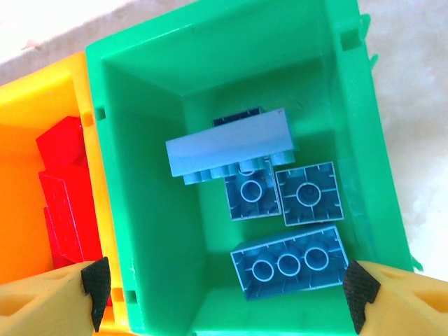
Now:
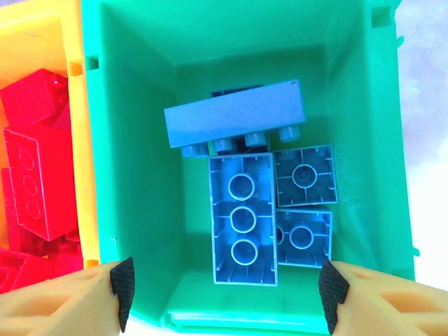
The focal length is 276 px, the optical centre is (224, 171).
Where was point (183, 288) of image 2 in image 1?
[208, 307]
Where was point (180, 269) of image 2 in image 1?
[205, 287]
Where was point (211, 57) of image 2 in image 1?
[213, 85]
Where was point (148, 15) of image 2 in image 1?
[144, 62]
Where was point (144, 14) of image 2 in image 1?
[141, 62]
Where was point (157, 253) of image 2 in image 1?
[179, 276]
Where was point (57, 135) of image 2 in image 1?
[83, 174]
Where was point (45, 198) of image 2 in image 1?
[77, 232]
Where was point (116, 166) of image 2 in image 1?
[129, 202]
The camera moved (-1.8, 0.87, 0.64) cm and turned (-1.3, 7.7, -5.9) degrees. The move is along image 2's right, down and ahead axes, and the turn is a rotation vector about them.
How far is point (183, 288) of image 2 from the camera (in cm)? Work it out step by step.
Same point in image 1: (208, 307)
Lens distortion: small
Without the rotation = (208, 307) rotated by (1.3, -7.7, 5.9) degrees = (157, 298)
Shift in x = 157 − 183 = -26 px
Pixels from centre = 157 − 224 = -67 px
Depth = (focal length × move right − pixels from centre × move ahead) ÷ shift = (276 × (-1.8) − (-67) × 0.64) ÷ (-26) = (-496.8 − (-42.88)) ÷ (-26) = -453.92 ÷ (-26) = 17.5 cm
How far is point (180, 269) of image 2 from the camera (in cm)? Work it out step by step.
Same point in image 1: (205, 287)
Lens distortion: small
Without the rotation = (205, 287) rotated by (1.3, -7.7, 5.9) degrees = (156, 278)
Shift in x = 156 − 180 = -24 px
Pixels from centre = 156 − 224 = -68 px
Depth = (focal length × move right − pixels from centre × move ahead) ÷ shift = (276 × (-1.8) − (-68) × 0.64) ÷ (-24) = (-496.8 − (-43.52)) ÷ (-24) = -453.28 ÷ (-24) = 18.9 cm
